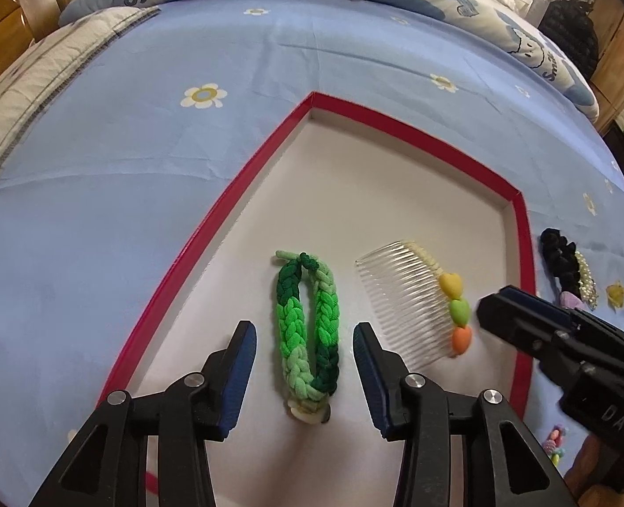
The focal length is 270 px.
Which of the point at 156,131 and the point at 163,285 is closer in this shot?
the point at 163,285

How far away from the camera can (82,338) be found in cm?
11.5

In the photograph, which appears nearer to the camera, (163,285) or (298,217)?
(163,285)

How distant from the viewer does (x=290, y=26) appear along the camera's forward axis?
31.9 cm

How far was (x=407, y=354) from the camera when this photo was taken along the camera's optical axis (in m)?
0.14

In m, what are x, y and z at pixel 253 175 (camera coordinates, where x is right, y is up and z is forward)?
(-0.037, 0.050, 0.166)

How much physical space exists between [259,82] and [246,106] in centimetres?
4.8

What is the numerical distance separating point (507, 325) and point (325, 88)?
0.26 metres

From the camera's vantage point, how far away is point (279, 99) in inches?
8.91

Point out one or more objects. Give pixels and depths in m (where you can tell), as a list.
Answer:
- blue flowered bed sheet [139, 154]: 0.179 m
- braided green fabric bracelet [305, 322]

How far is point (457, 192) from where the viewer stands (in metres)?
0.21

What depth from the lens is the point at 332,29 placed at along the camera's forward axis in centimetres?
33.1

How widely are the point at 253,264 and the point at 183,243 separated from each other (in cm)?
4.6

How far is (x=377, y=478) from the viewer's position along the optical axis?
10.7cm

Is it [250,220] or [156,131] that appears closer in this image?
[250,220]

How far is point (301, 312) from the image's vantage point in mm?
135

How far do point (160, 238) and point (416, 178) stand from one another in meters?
0.20

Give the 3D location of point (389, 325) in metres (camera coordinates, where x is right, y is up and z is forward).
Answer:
(0.045, -0.042, 0.150)
